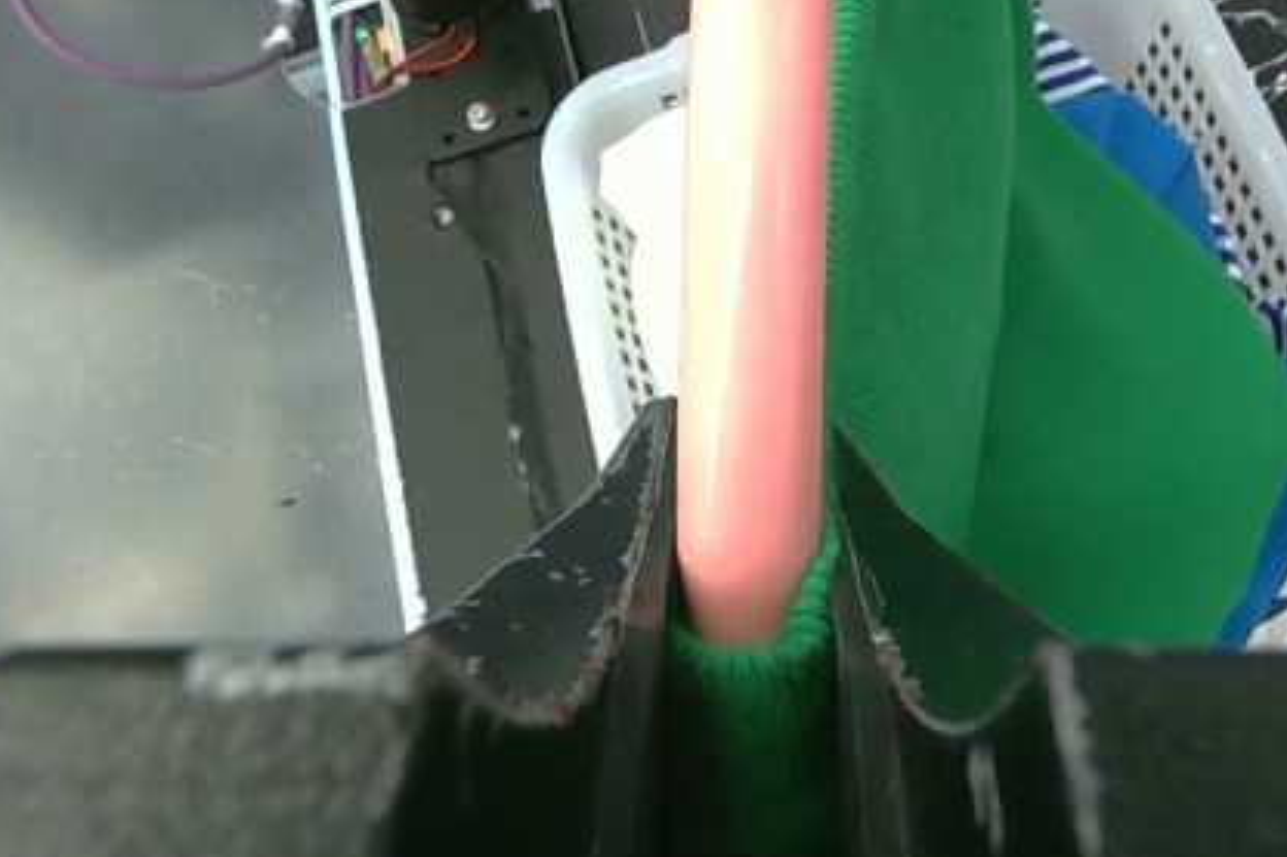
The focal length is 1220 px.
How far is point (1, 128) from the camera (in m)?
0.672
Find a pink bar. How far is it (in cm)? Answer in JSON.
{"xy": [759, 75], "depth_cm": 9.8}
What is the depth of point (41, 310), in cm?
62.6
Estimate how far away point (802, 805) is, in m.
0.094
